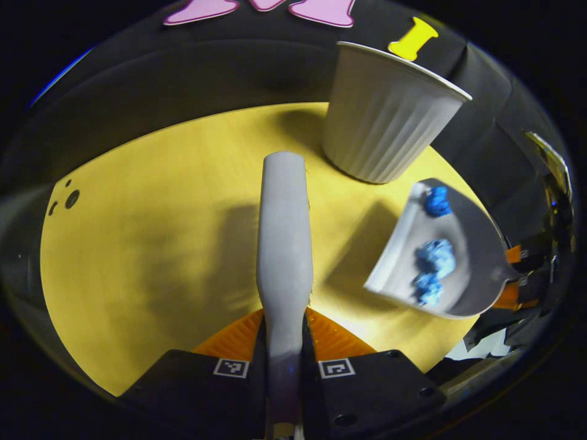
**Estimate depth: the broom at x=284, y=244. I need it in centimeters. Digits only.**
12.2

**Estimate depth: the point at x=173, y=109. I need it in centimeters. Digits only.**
27.3

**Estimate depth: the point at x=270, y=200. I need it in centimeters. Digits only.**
13.9

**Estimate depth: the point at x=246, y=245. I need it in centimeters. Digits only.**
24.6

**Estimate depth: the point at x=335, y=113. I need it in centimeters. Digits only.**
24.5

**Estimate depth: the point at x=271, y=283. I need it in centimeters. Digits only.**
11.3

